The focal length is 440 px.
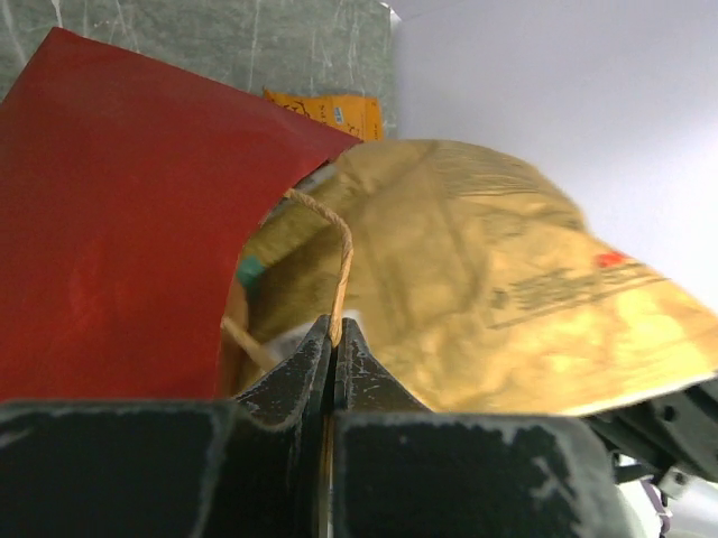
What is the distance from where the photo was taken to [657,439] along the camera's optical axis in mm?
218

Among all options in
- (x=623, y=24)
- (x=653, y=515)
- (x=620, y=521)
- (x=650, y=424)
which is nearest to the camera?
(x=620, y=521)

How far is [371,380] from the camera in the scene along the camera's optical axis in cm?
9.0

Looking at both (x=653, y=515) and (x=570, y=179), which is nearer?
(x=653, y=515)

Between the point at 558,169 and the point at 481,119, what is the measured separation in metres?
0.171

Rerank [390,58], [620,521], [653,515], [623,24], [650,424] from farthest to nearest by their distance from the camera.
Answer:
[390,58] → [623,24] → [653,515] → [650,424] → [620,521]

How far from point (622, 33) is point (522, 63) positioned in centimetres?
15.3

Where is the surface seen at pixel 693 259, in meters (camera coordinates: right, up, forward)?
(0.530, 0.020, 0.686)

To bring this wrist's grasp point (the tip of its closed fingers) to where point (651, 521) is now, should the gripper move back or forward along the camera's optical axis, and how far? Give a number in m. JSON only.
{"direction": "forward", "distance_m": 0.284}

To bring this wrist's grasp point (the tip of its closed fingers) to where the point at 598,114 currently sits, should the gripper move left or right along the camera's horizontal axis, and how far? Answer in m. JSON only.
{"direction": "right", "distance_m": 0.397}

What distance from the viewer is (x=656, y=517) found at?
44.3 centimetres

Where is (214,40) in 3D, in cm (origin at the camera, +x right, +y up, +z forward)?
(-17.0, 27.5, 51.7)

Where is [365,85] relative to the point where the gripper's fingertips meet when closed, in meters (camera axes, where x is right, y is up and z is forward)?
(0.011, 0.351, 0.631)

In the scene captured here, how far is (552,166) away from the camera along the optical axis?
774 millimetres

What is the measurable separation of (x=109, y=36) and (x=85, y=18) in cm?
2.2

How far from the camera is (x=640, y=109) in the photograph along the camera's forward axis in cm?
68.8

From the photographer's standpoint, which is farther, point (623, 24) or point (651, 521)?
point (623, 24)

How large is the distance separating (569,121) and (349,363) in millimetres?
793

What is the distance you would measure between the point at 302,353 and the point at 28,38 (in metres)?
0.429

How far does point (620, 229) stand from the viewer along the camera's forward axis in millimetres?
734

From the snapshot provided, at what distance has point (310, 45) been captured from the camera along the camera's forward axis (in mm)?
655

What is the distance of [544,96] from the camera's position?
76.1cm

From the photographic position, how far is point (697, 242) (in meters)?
0.680

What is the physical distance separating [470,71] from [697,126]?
378 mm

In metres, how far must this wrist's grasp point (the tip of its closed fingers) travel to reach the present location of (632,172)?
0.739

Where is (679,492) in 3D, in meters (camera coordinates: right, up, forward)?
(0.163, -0.112, 0.221)
